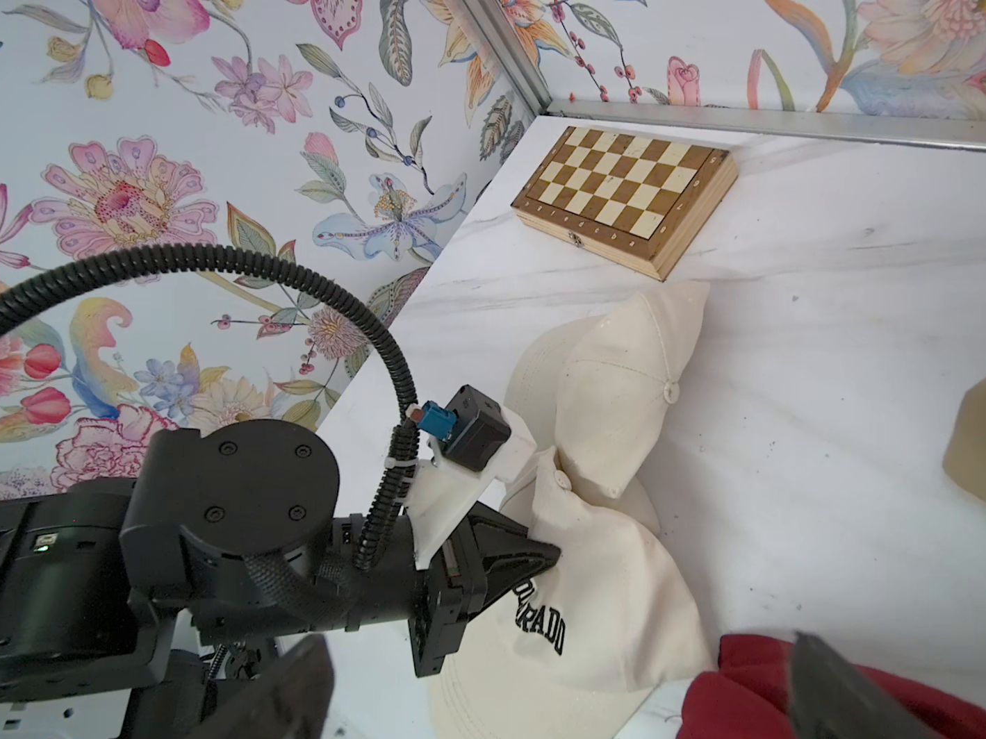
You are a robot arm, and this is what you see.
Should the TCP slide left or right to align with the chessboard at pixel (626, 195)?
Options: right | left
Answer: right
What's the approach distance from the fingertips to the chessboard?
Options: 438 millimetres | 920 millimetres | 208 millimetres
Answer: 438 millimetres
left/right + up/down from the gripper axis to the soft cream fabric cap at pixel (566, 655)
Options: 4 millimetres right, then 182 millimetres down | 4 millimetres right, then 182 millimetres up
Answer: 4 millimetres right, then 182 millimetres down
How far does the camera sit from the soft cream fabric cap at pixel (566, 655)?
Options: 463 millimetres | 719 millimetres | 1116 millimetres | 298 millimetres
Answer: 298 millimetres
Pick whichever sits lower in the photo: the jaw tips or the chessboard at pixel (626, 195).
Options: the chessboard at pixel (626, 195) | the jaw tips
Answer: the jaw tips
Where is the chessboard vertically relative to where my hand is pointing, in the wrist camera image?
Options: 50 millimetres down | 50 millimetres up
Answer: 50 millimetres up
